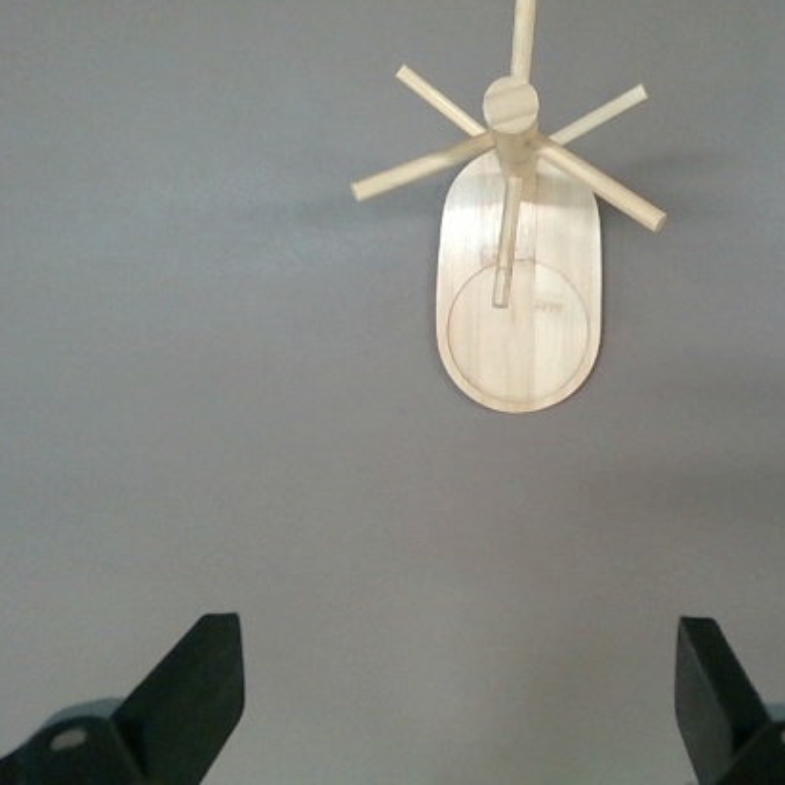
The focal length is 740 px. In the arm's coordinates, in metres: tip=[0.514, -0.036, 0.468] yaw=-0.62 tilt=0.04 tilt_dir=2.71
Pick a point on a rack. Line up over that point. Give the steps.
Rack: pixel (511, 201)
Where the gripper would land: (513, 403)
Gap right in the picture: about 0.005 m
Gap up in the picture: about 0.146 m
Picture right, in the arm's axes = (cos(yaw), sin(yaw)) = (cos(-0.62), sin(-0.62)) = (0.814, -0.581)
Picture up, in the arm's axes = (-sin(yaw), cos(yaw)) = (0.581, 0.814)
Move = gap right * picture right + gap up * picture up = 0.005 * (0.814, -0.581) + 0.146 * (0.581, 0.814) = (0.089, 0.116) m
Target = tip + move = (0.514, -0.036) + (0.089, 0.116) = (0.603, 0.080) m
Distance to move = sqrt(0.089^2 + 0.116^2) = 0.146 m
Lined up to begin with (within 0.02 m)? 0.146 >= 0.02, so no
